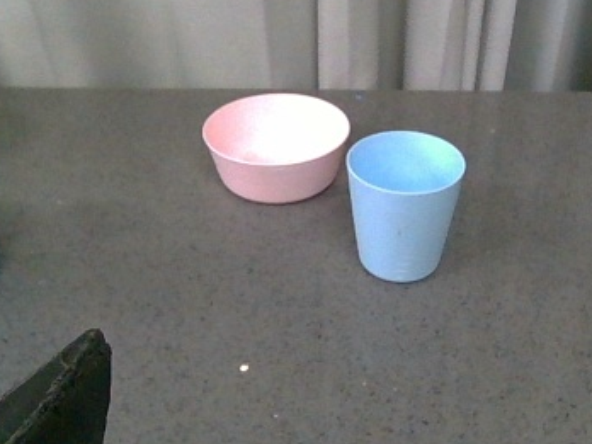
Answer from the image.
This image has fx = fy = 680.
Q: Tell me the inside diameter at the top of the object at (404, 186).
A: Roughly 2.8 inches.
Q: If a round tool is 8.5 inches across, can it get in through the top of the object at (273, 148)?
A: Nope.
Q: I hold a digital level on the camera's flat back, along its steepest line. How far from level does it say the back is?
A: Roughly 55 deg.
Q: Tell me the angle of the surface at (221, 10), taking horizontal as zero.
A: Roughly 83 deg.
